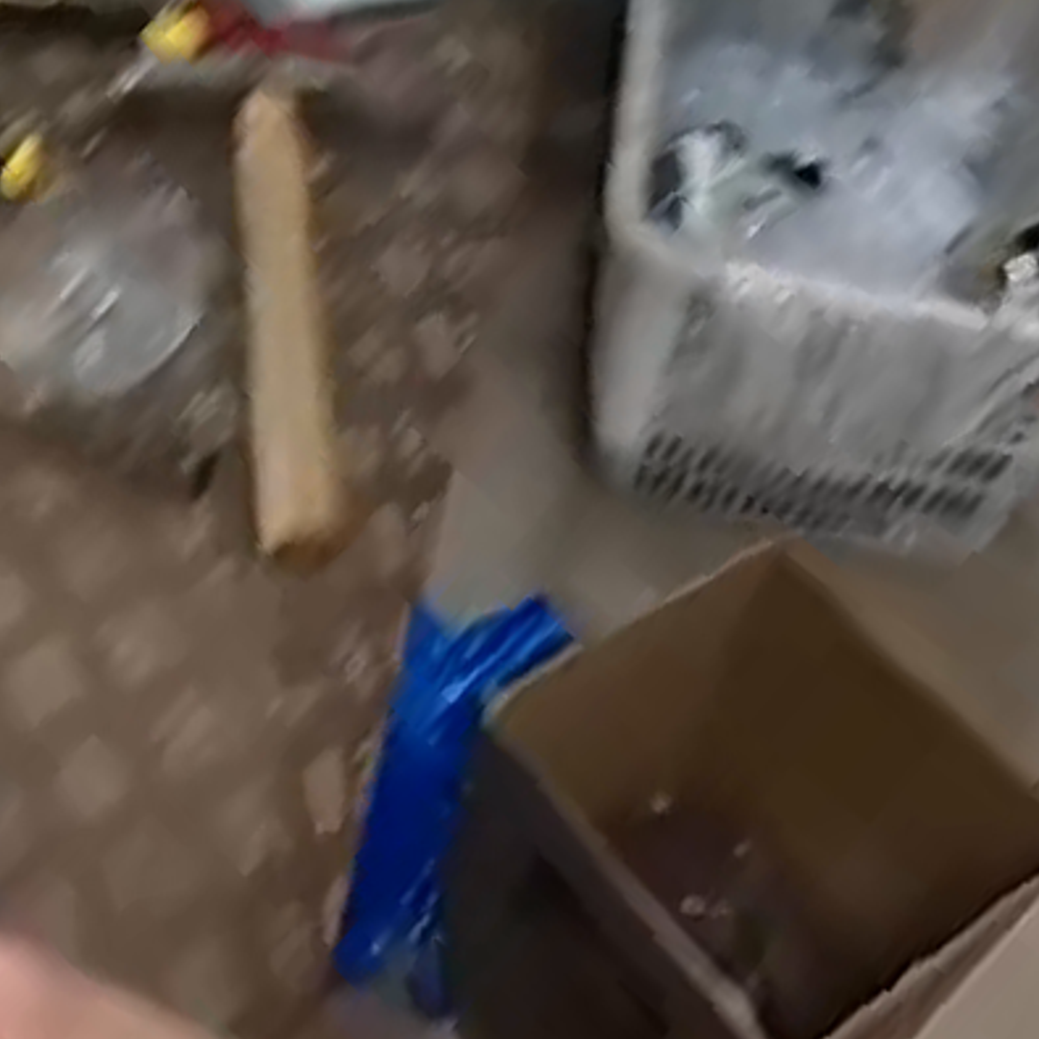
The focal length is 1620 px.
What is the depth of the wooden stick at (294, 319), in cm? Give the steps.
Endpoints: (276, 90), (303, 552)
True span ≈ 16.1 cm
Apparent span = √((303 − 276)² + (552 − 90)²) = 463 px
Distance = focal length × true span / apparent span = 1620 × 16.1 / 463 = 56.3 cm
